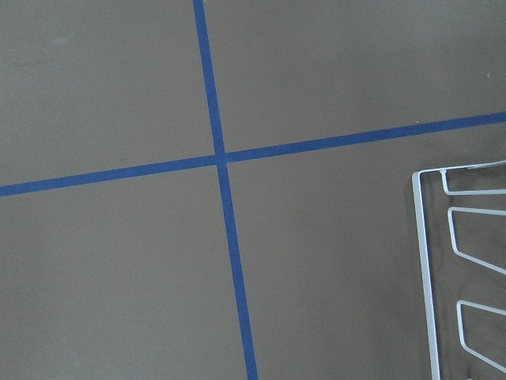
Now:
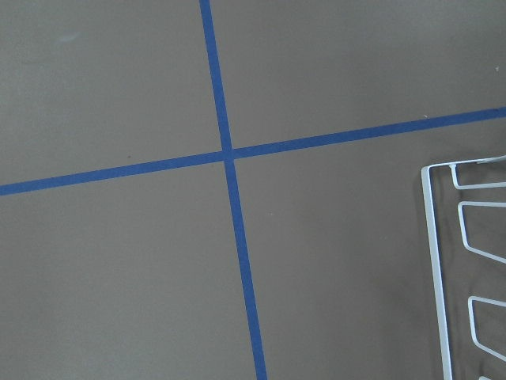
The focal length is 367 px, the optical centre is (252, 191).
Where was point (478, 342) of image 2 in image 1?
[466, 345]
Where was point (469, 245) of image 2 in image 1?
[458, 250]
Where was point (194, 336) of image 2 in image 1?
[186, 338]
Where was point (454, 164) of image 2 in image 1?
[444, 169]
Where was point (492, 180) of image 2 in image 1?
[481, 186]
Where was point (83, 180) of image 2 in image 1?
[76, 182]
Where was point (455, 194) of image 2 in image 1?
[445, 199]
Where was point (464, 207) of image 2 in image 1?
[454, 212]
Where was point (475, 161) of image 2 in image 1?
[465, 167]
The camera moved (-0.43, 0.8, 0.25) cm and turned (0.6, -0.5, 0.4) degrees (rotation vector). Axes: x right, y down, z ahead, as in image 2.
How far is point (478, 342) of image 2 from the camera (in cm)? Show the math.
In image 1: (466, 345)
Lens distortion: small
Corrected for the turn = (466, 345) rotated by (-0.6, 0.5, -0.4) degrees = (472, 349)
Disparity in y = 349 - 342 = 7 px, too small to triangulate
Depth ≈ 35.2 cm
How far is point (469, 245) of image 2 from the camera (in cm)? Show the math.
In image 1: (458, 250)
Lens distortion: small
Corrected for the turn = (458, 250) rotated by (-0.6, 0.5, -0.4) degrees = (463, 253)
Disparity in y = 253 - 245 = 8 px, too small to triangulate
Depth ≈ 35.6 cm
